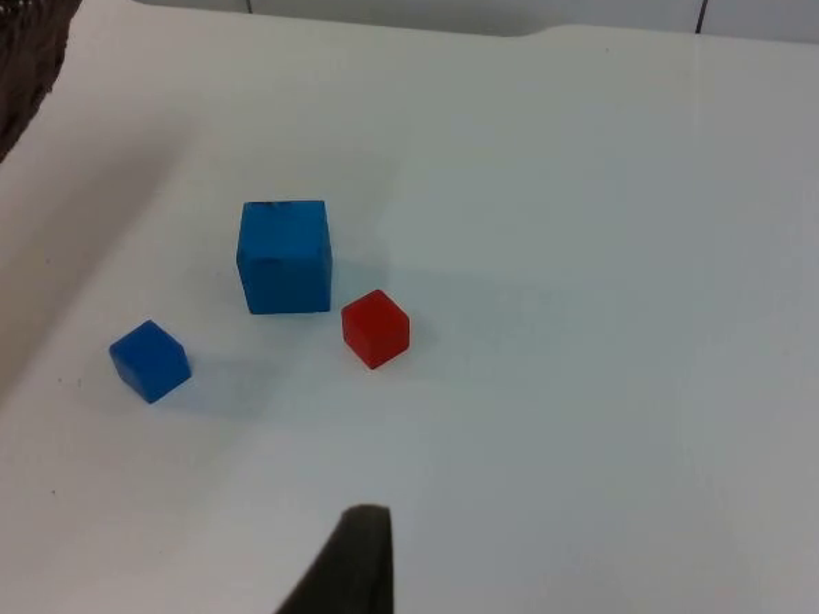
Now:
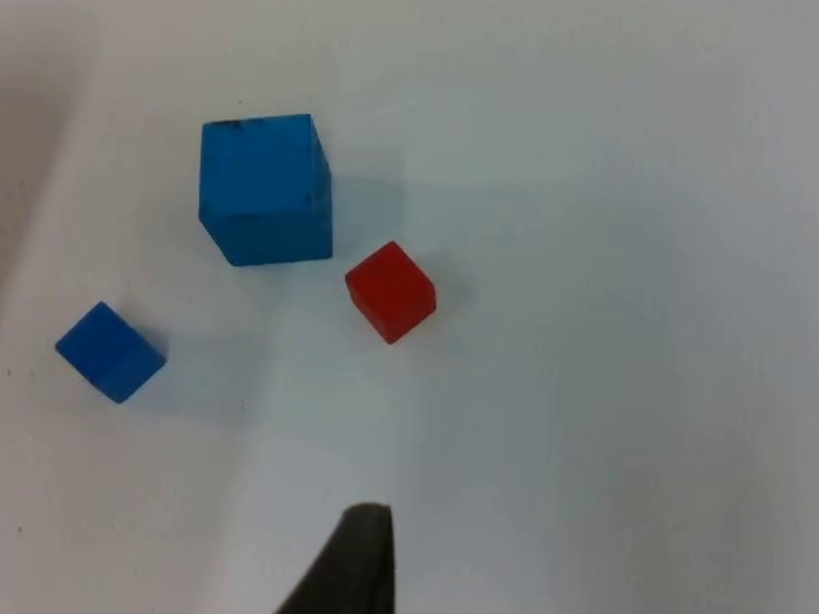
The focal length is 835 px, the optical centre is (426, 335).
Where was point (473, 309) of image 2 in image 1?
[438, 349]
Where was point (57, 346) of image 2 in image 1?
[110, 349]
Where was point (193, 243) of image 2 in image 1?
[221, 299]
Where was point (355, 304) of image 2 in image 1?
[345, 338]
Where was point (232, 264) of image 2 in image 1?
[252, 312]
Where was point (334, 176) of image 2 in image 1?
[335, 258]
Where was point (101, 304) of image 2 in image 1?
[149, 321]
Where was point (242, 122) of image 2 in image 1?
[274, 203]
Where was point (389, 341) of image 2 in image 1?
[372, 366]
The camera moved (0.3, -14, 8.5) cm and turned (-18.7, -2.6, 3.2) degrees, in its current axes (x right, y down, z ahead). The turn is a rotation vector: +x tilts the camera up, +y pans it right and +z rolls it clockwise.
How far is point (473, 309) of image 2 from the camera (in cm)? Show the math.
Same point in image 1: (438, 349)
Lens distortion: small
Without the rotation = (438, 349) rotated by (18.7, 2.6, -3.2) degrees = (471, 66)
Parallax in y = 66 - 309 = -243 px
Pixels from centre = 66 - 335 = -269 px
Depth = (focal length * move down - pixels from centre * move ahead) / parallax = (835 * (-14) - (-269) * 8.5) / (-243) = (-11690 - (-2286.5)) / (-243) = -9403.5 / (-243) = 38.7 cm
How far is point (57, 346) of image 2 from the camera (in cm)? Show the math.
Same point in image 1: (110, 349)
Lens distortion: small
Without the rotation = (110, 349) rotated by (18.7, 2.6, -3.2) degrees = (133, 88)
Parallax in y = 88 - 346 = -258 px
Pixels from centre = 88 - 335 = -247 px
Depth = (focal length * move down - pixels from centre * move ahead) / parallax = (835 * (-14) - (-247) * 8.5) / (-258) = (-11690 - (-2099.5)) / (-258) = -9590.5 / (-258) = 37.2 cm
